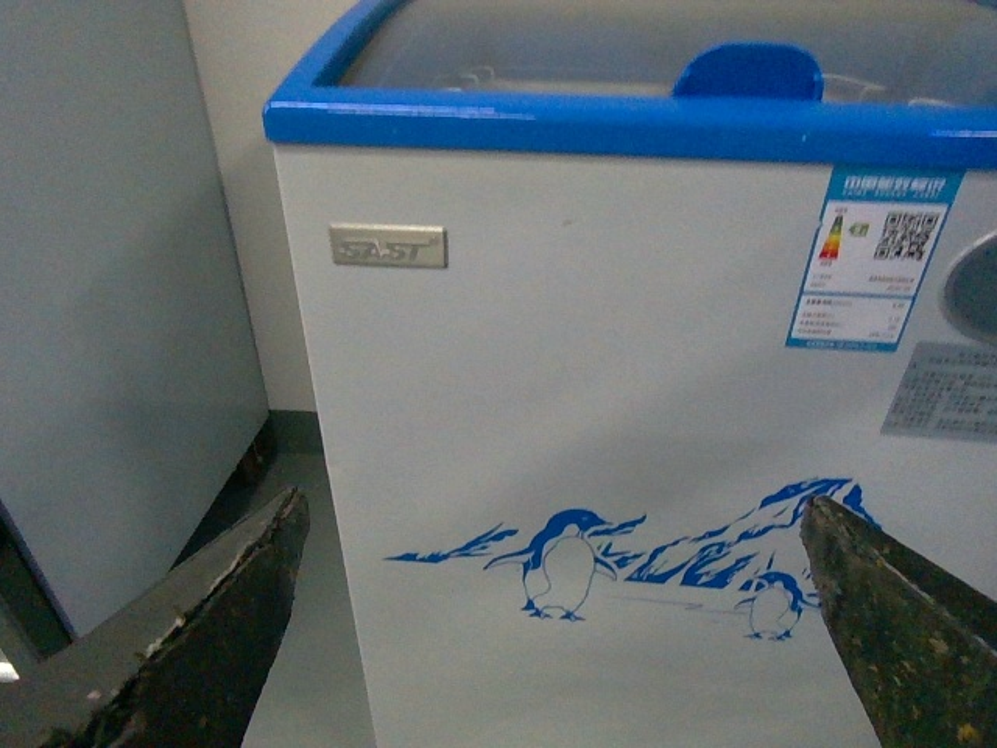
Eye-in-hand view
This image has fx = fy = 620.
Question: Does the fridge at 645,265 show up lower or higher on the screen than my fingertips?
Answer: Higher

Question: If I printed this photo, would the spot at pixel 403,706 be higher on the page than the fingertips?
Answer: No

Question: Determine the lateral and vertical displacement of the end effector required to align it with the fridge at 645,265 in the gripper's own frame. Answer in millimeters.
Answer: Right 76 mm, down 51 mm

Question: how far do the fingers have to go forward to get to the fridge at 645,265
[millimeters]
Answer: 266 mm

